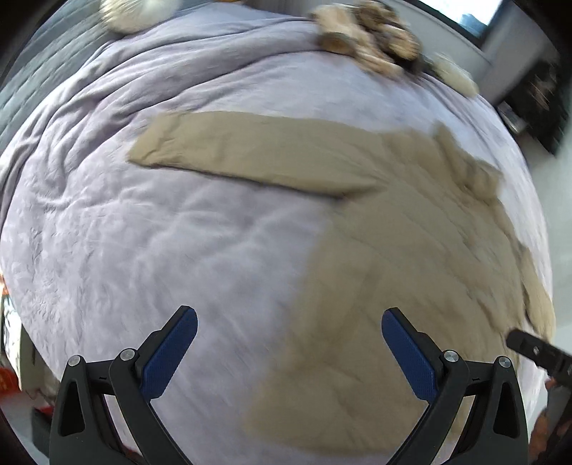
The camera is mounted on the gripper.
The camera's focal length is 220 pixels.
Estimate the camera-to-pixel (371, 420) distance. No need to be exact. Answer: ~18 cm
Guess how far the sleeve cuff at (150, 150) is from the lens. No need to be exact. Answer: ~33 cm
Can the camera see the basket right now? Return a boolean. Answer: False
